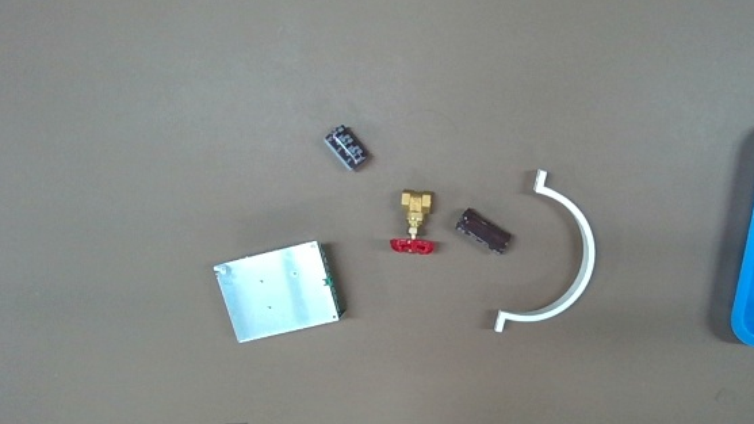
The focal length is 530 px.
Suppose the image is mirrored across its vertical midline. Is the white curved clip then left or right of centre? left
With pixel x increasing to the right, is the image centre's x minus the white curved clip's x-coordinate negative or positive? negative
